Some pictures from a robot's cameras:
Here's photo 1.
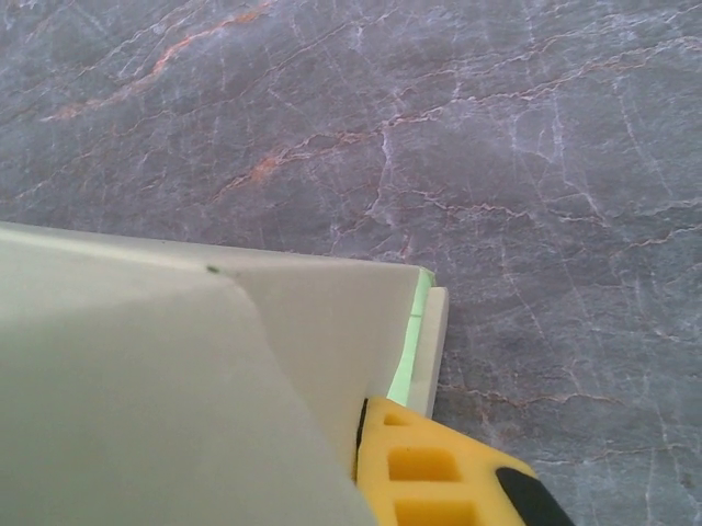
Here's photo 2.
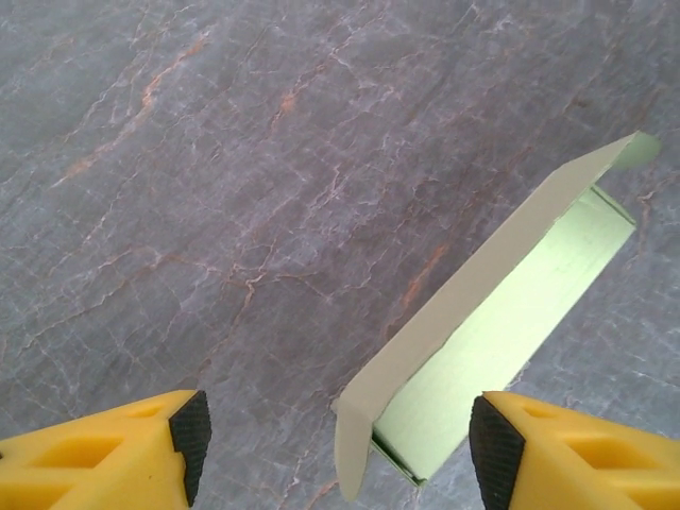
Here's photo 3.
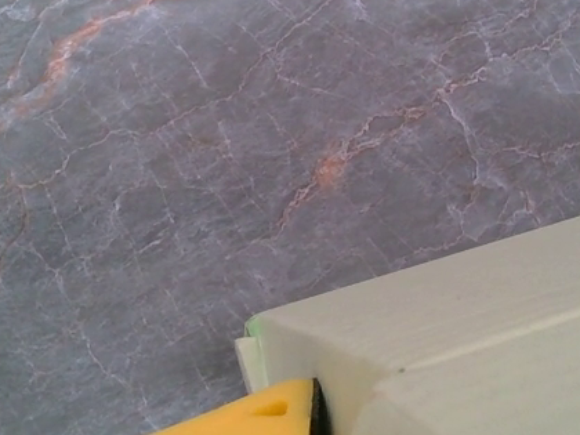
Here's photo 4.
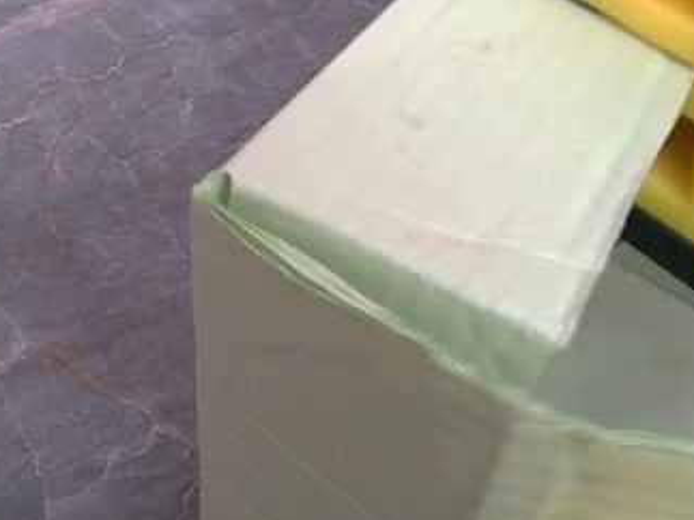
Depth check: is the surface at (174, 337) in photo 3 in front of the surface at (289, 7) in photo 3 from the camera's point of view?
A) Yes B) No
A) Yes
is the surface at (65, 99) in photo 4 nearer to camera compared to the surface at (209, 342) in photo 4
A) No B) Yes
A) No
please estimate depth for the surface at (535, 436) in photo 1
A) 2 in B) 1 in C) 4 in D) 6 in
D) 6 in
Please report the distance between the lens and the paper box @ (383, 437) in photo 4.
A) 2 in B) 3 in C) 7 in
B) 3 in
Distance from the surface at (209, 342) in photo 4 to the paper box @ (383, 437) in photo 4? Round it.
1 in
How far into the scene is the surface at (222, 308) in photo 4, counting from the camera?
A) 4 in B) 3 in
A) 4 in
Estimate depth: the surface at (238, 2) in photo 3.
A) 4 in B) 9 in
B) 9 in
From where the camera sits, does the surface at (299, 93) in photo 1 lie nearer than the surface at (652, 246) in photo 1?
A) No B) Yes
A) No
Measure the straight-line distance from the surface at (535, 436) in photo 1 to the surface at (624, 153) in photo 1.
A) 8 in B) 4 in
B) 4 in
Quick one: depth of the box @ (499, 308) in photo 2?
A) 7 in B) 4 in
A) 7 in
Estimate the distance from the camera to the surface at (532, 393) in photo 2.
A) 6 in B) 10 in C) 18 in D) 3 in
B) 10 in
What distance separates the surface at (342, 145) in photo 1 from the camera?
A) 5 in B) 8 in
B) 8 in
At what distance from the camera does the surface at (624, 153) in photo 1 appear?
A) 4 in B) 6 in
B) 6 in
